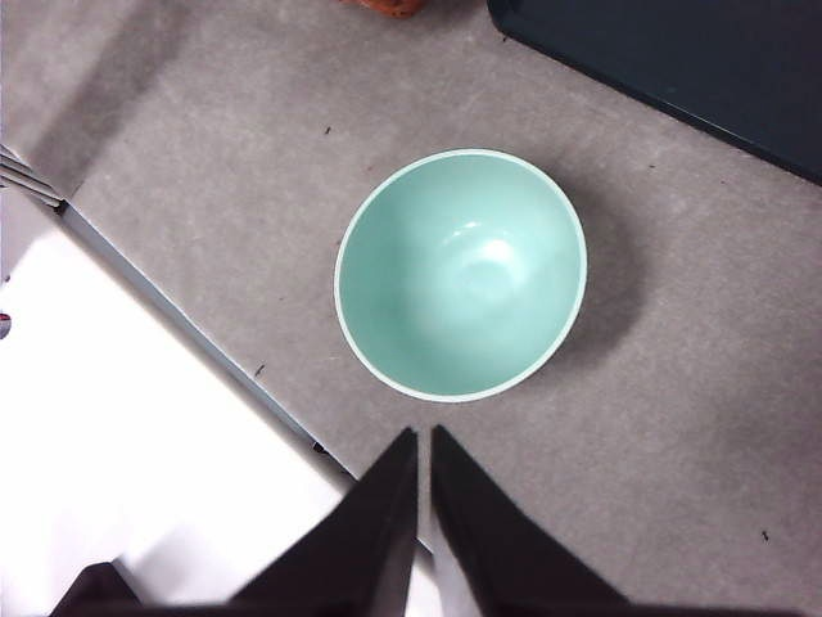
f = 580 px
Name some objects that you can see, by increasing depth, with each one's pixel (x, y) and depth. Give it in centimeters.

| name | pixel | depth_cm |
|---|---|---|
| black tray | [748, 73] | 29.2 |
| mint green bowl | [459, 277] | 32.5 |

